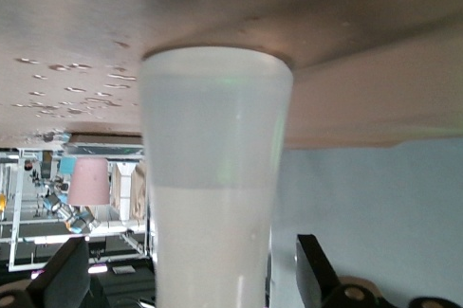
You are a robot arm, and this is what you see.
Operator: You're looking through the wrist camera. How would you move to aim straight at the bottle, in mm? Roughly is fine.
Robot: 10 millimeters to the right, 41 millimeters up
